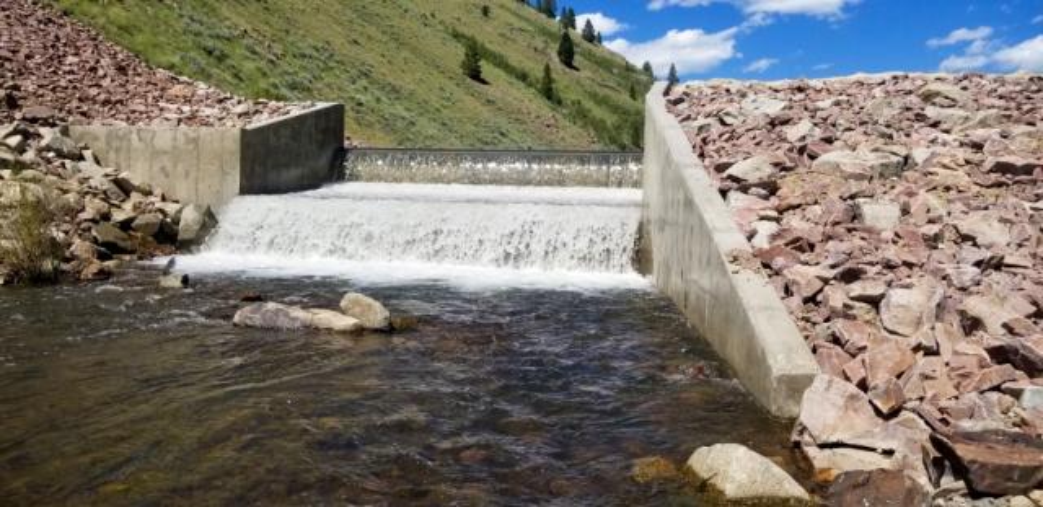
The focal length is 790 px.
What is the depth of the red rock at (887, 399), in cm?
578.9
